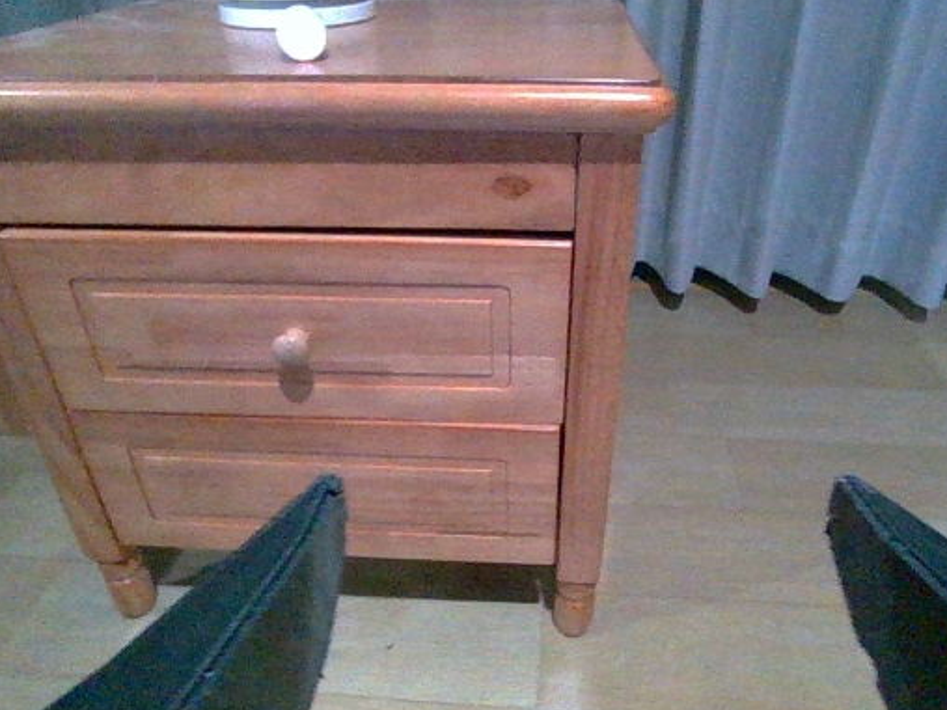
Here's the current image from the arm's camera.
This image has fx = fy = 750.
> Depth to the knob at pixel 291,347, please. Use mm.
522 millimetres
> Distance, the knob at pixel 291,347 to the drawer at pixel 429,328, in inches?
3.9 inches
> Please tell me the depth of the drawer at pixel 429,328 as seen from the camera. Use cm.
52.4 centimetres
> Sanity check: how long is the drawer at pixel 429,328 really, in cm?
38.9 centimetres
